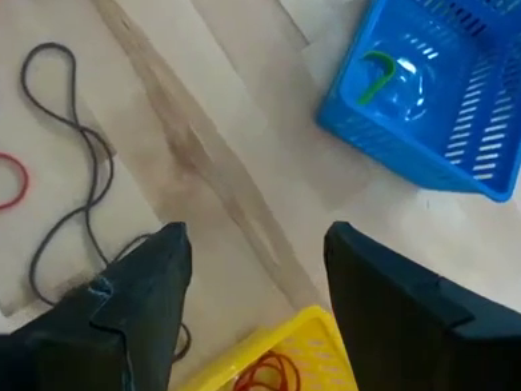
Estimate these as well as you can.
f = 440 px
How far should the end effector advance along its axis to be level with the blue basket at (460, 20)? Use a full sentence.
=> Projected onto the approach axis, the distance from the fingertips to the blue basket at (460, 20) comes to 230 millimeters.
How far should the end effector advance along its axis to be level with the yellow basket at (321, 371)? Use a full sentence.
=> Projected onto the approach axis, the distance from the fingertips to the yellow basket at (321, 371) comes to 69 millimeters.
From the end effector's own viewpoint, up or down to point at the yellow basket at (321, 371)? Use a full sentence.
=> Judging by the wrist camera, the tool tip reaches alignment with the yellow basket at (321, 371) by moving down.
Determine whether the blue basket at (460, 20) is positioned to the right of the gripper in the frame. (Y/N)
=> Y.
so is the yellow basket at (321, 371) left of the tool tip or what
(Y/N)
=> N.
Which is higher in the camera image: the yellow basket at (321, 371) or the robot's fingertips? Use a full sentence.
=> In the camera image, the robot's fingertips appear higher than the yellow basket at (321, 371).
